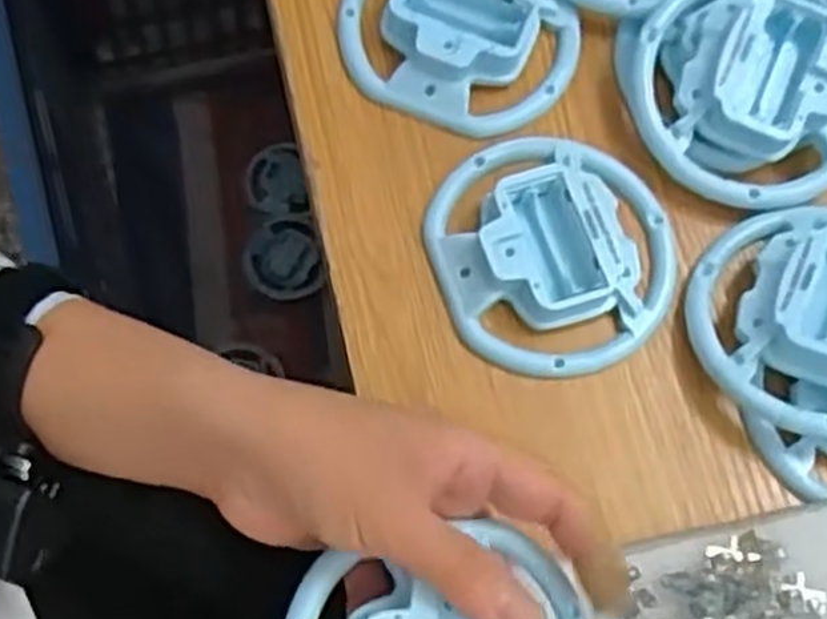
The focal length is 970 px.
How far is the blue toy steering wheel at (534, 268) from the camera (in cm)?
39.7
